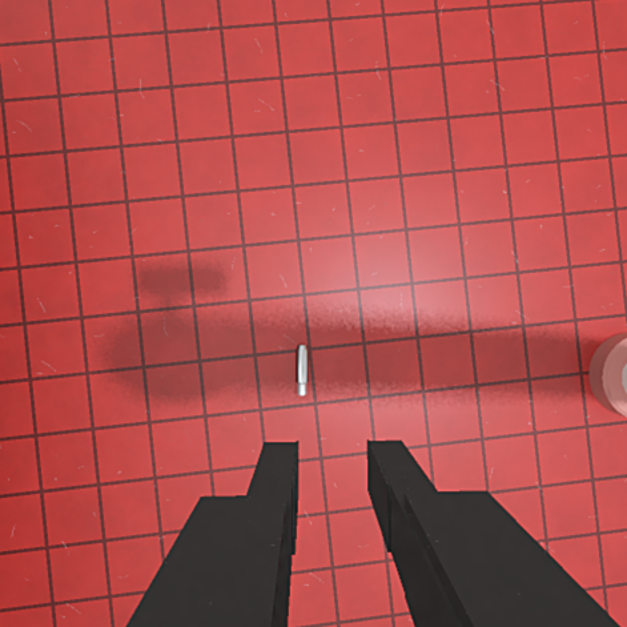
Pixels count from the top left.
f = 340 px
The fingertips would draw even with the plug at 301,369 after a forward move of 0.200 m.
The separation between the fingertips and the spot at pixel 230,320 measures 0.239 m.
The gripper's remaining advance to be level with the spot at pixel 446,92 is 0.214 m.
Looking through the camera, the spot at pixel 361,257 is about 0.360 m away.
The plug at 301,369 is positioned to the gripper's left.
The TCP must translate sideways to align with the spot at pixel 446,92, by 0.138 m right.
